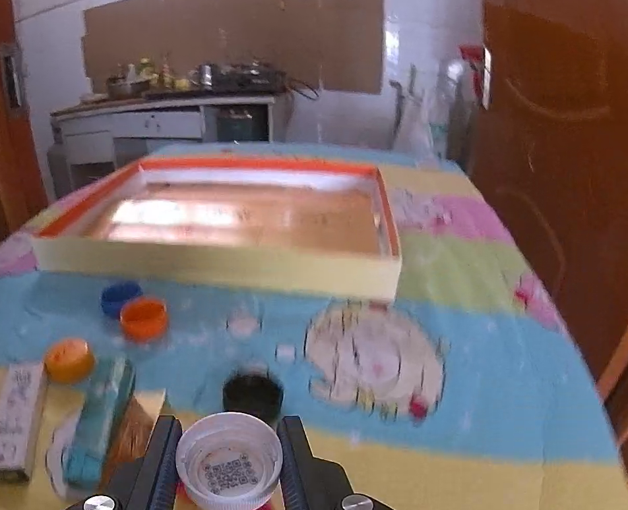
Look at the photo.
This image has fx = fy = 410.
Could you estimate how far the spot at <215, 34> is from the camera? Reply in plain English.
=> Roughly 203.1 centimeters from the viewpoint.
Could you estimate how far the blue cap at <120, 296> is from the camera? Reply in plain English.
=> Roughly 25.5 centimeters from the viewpoint.
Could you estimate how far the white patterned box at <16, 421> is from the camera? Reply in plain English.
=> Roughly 14.8 centimeters from the viewpoint.
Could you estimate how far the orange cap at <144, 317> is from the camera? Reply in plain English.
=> Roughly 24.1 centimeters from the viewpoint.
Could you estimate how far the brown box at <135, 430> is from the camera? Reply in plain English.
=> Roughly 15.1 centimeters from the viewpoint.
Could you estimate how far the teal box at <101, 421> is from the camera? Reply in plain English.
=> Roughly 15.8 centimeters from the viewpoint.
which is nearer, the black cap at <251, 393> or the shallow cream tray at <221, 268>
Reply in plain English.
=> The closer one is the black cap.
